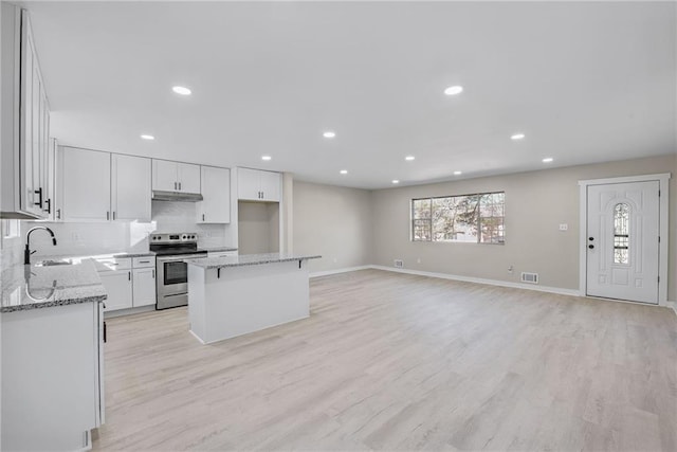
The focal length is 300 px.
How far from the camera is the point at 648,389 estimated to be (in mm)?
2410

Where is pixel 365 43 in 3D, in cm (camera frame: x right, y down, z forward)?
(16, -111, 184)

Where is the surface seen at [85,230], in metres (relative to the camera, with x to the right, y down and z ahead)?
(-3.84, 0.06, 4.59)

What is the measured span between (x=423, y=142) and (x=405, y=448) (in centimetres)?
338

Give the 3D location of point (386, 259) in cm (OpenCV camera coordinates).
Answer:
(139, 97, 872)

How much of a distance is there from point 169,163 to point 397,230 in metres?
5.73

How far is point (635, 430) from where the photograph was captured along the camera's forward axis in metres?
1.94

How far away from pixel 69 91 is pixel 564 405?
4.54 m

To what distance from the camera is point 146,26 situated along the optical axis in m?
1.69

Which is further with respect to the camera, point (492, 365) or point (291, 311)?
point (291, 311)

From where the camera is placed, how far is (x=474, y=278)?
687cm

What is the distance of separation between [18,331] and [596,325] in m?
5.53

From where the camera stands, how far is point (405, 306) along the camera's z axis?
4.80m

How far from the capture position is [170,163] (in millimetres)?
5023

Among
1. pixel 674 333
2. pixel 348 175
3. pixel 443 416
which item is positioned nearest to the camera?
pixel 443 416

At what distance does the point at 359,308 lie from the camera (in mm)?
4695

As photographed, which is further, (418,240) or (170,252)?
(418,240)

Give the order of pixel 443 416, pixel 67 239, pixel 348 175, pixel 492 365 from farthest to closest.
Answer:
pixel 348 175 → pixel 67 239 → pixel 492 365 → pixel 443 416

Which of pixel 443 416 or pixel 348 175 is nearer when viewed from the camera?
pixel 443 416

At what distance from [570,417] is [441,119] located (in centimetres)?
270

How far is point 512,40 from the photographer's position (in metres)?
1.81

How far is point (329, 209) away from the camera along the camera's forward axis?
26.2 feet

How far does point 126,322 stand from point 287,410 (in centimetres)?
319
